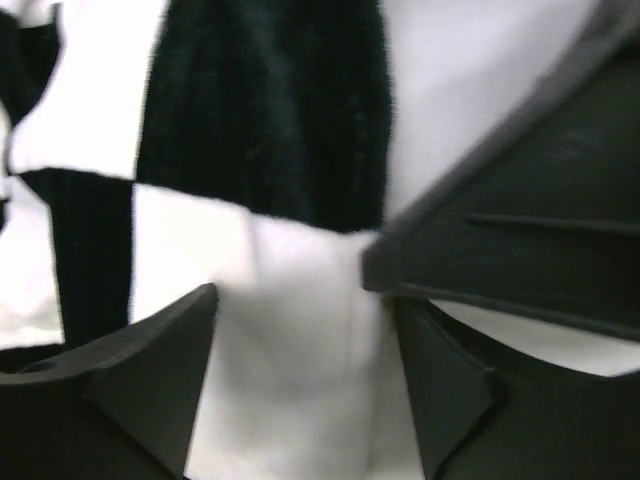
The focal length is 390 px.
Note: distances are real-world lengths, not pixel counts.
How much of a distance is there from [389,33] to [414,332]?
0.321 feet

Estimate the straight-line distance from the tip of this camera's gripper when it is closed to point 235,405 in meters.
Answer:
0.053

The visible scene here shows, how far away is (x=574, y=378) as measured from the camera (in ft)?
0.203

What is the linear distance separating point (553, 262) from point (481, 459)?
4.6cm

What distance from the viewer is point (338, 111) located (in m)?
0.132

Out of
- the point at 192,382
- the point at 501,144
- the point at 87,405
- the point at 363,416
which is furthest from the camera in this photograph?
the point at 363,416

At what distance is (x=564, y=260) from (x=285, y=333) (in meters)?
0.091

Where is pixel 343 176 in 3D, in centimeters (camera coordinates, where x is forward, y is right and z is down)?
(13.2, 0.7, -2.3)

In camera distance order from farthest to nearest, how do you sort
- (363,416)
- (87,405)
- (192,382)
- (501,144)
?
(363,416) → (192,382) → (501,144) → (87,405)

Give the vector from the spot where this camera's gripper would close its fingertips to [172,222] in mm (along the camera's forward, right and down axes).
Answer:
(6, -53, -28)

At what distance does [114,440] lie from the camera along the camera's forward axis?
75 mm

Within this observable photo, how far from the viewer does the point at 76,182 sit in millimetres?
180

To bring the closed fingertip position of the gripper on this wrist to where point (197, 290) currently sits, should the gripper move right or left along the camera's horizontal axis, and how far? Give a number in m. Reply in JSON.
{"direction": "left", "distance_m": 0.037}

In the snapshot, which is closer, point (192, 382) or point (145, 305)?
point (192, 382)

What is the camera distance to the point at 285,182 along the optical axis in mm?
136

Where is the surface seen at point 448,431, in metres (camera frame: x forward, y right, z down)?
(0.085, 0.027, 0.041)

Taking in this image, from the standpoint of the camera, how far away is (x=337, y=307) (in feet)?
0.443

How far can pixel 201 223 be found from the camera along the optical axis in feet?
0.492

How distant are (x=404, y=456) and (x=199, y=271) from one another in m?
0.104

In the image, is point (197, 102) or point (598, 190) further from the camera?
point (197, 102)

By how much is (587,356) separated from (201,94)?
0.535ft

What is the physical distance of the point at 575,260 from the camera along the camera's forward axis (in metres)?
0.086

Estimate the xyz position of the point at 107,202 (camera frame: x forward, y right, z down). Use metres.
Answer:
(0.172, -0.096, -0.019)

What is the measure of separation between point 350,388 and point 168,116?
0.407 ft

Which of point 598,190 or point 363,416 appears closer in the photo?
point 598,190

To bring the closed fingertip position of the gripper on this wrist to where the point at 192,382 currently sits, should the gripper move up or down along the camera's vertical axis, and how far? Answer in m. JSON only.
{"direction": "down", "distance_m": 0.023}

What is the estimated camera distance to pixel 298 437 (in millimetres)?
149
